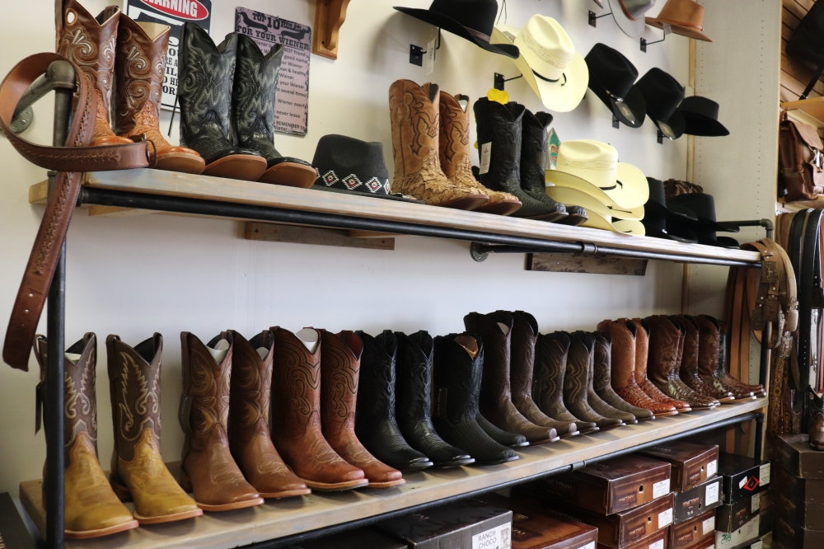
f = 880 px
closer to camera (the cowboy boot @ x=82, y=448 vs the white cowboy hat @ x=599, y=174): the cowboy boot
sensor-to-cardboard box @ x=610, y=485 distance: 2.40 m
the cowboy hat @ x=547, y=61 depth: 2.50 m
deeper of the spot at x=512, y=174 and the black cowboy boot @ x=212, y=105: the spot at x=512, y=174
